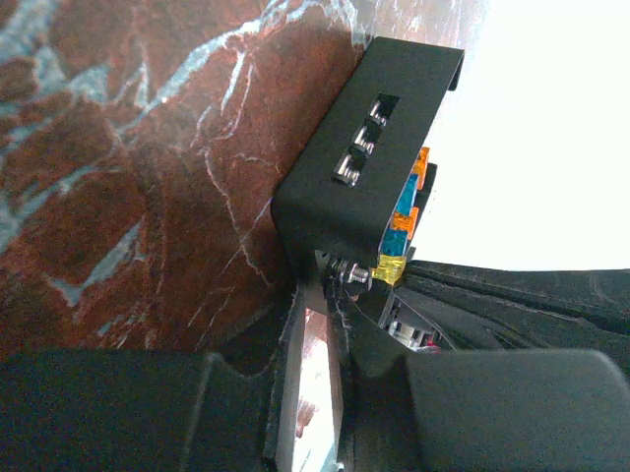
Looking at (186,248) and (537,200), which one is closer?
(186,248)

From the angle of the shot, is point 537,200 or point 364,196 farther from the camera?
point 537,200

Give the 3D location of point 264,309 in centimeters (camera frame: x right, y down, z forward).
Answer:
(-1.7, 2.4, 12.9)

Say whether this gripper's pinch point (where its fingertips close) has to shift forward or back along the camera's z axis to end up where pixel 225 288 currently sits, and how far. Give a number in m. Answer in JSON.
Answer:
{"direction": "back", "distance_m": 0.050}

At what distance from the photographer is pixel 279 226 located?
4.49 inches

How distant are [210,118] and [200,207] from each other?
0.018 meters

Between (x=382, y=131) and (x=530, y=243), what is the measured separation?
2.395 ft

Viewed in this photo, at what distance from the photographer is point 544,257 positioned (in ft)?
2.399

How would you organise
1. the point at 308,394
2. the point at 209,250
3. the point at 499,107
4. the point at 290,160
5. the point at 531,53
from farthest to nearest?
the point at 499,107
the point at 531,53
the point at 308,394
the point at 290,160
the point at 209,250

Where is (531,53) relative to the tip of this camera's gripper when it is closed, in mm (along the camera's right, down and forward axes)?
(338, -302, 439)

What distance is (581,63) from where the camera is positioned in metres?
0.573

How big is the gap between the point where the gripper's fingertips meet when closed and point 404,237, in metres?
0.046

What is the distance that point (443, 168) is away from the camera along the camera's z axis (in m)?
0.722

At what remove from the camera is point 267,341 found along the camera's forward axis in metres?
0.085

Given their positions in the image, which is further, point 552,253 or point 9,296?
point 552,253

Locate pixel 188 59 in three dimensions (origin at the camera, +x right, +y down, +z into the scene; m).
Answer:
(-0.021, -0.029, 0.062)

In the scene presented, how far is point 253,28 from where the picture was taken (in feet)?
0.247

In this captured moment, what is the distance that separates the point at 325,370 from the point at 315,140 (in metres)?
0.196

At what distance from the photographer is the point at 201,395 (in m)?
0.036

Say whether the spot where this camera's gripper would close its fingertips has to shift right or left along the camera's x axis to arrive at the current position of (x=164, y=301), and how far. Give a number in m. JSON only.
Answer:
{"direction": "left", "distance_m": 0.024}

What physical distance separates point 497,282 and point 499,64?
60.2 cm

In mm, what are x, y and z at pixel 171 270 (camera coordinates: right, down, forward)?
(-29, 7, 77)

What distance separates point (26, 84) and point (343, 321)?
0.262 ft

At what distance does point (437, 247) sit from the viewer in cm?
82.5

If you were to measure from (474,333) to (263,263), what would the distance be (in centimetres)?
8.4

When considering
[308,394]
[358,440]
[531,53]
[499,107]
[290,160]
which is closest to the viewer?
[358,440]

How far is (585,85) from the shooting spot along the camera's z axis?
0.583 m
